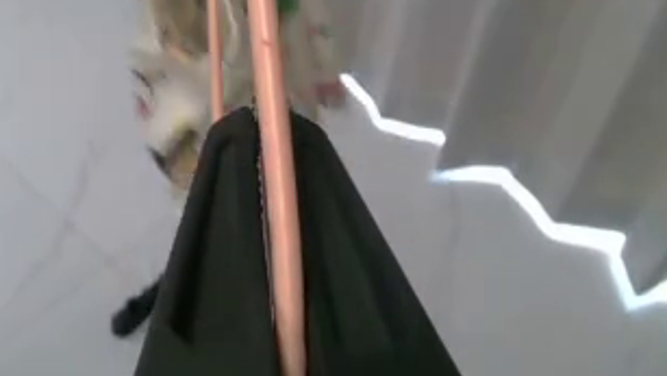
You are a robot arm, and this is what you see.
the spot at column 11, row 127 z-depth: 1493 mm.
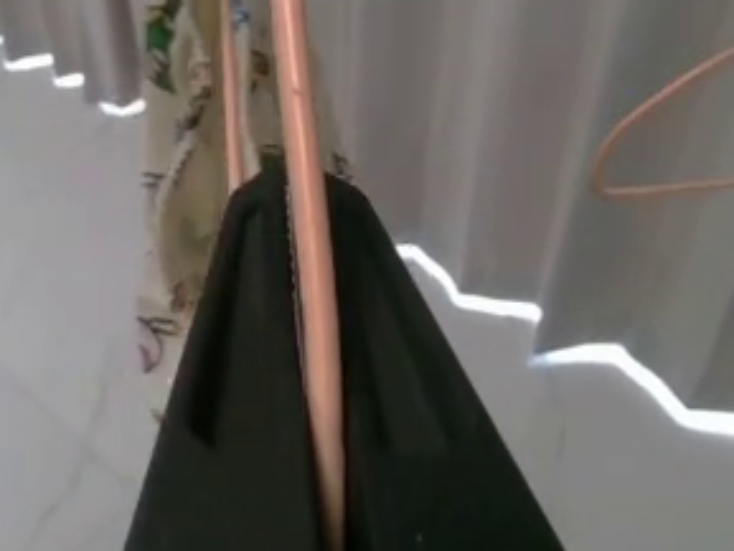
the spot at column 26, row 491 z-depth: 1264 mm.
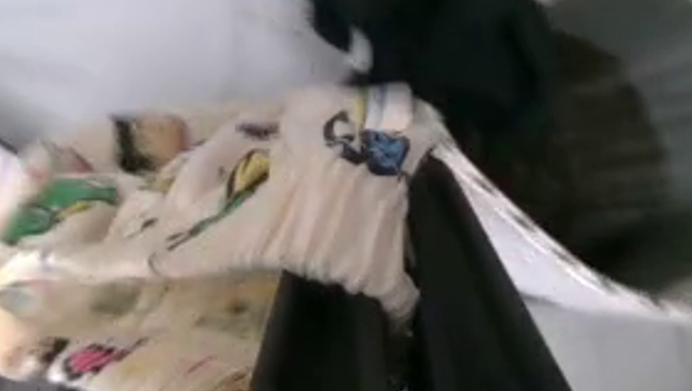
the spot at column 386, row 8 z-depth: 573 mm.
